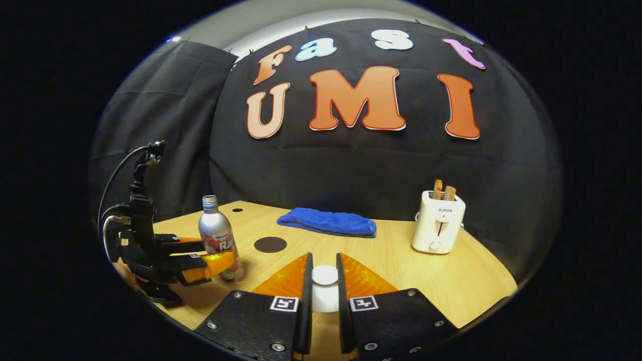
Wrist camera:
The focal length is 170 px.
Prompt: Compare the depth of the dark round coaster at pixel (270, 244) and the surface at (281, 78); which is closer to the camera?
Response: the dark round coaster at pixel (270, 244)

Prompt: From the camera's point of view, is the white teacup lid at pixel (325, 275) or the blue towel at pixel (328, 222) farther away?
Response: the blue towel

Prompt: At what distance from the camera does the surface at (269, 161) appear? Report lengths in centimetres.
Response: about 73.9 centimetres

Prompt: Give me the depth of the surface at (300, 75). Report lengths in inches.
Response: about 23.6 inches

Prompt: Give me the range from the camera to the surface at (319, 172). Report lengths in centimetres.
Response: about 64.8 centimetres

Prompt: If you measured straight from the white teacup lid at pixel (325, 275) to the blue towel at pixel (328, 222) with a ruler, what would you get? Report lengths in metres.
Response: about 0.437 metres

